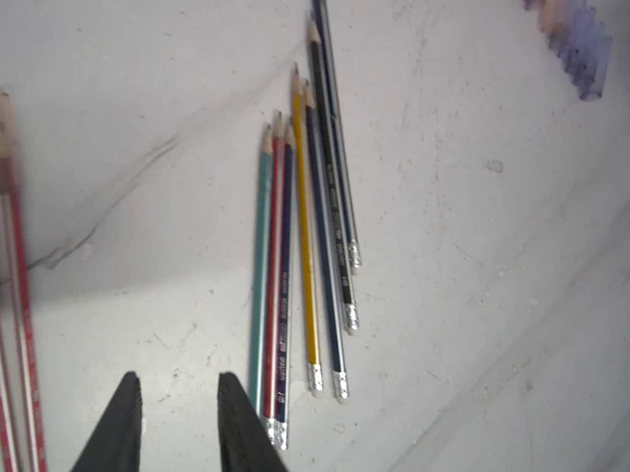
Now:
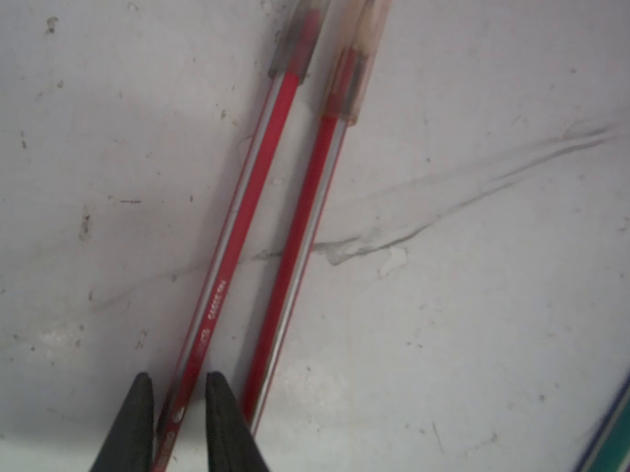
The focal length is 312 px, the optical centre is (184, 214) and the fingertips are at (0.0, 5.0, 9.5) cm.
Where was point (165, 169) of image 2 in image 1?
out of view
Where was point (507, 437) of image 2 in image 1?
[202, 322]
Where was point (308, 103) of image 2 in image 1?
out of view
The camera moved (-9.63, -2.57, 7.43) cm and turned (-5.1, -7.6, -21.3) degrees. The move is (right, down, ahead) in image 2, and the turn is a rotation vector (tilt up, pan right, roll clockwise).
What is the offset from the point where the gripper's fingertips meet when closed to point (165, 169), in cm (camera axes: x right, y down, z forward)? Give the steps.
Match in image 1: out of view, so can't triangulate
Estimated depth ≈ 9.1 cm
Right of the camera = (x - centre x) · depth / focal length = (165 - 184) · 9.1 / 312 = -0.6 cm
Down from the camera = (y - centre y) · depth / focal length = (169 - 214) · 9.1 / 312 = -1.3 cm
Offset = (right, down, depth) - fingertips = (-0.6, -1.3, 9.1) - (0.0, 5.0, 9.5) = (-0.6, -6.3, -0.4) cm
Between the fingers? no
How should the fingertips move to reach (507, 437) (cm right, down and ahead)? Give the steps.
Match in image 1: (202, 322)
Lens distortion: small
Corrected for the turn = (202, 322) rotated by (5.1, 7.6, 21.3) degrees = (207, 300)
Parallax in x = 207 - 507 = -300 px
Pixels from centre = 207 - 184 = 23 px
Depth = (focal length · move right - pixels from centre · move ahead) / parallax = (312 · (-9.63) - 23 · 7.43) / (-300) = (-3004.56 - 170.89) / (-300) = -3175.45 / (-300) = 10.6 cm
Right of the camera ≈ 11.1 cm
Down from the camera ≈ 7.1 cm
Offset = (right, down, depth) - fingertips = (11.1, 7.1, 10.6) - (0.0, 5.0, 9.5) = (11.1, 2.1, 1.1) cm
Between the fingers? no
